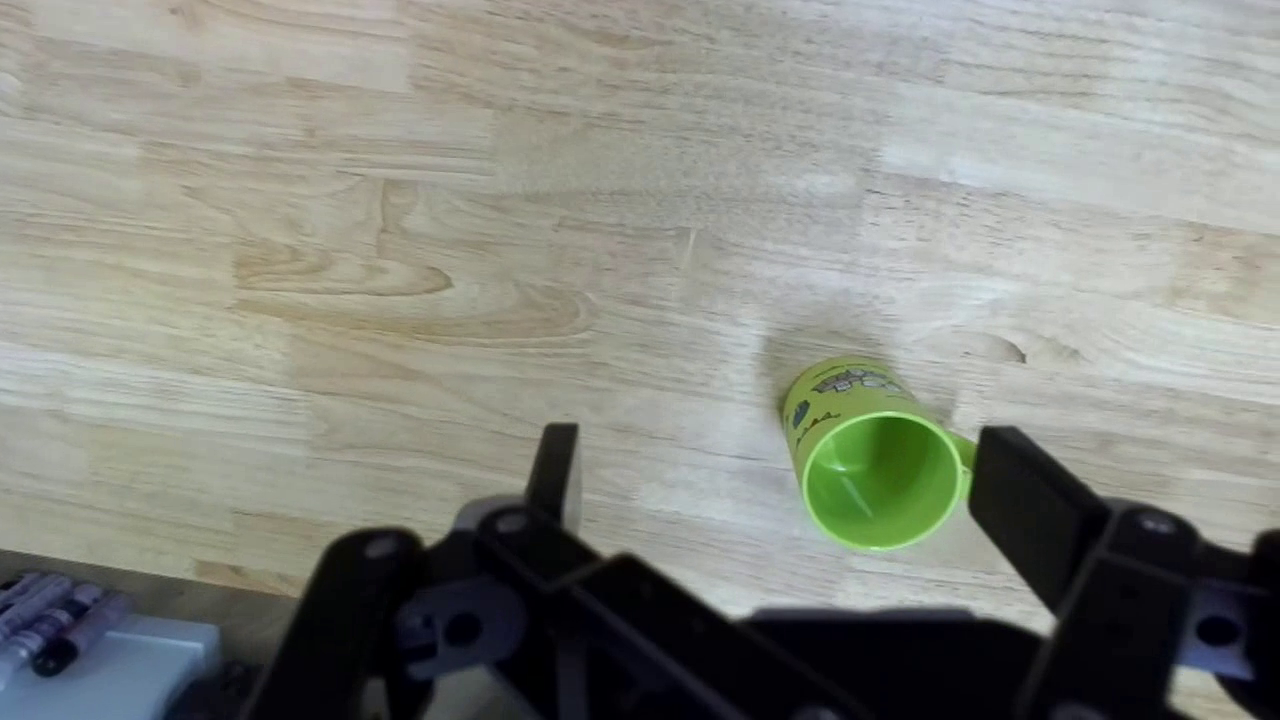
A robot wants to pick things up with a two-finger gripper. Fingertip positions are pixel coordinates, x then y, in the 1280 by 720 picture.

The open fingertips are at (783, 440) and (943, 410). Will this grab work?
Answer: Yes

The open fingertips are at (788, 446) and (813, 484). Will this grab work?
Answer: No

